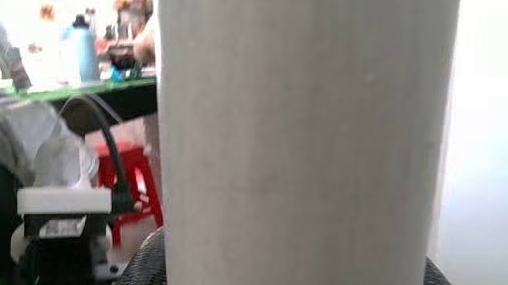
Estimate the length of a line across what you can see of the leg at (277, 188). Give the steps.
True size ≈ 3.8 cm
Edge pixels: (163, 188), (434, 188)
Size in pixels = 434 − 163 = 271 px
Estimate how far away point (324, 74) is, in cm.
4.6
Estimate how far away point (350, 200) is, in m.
0.050
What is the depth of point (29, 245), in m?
0.235
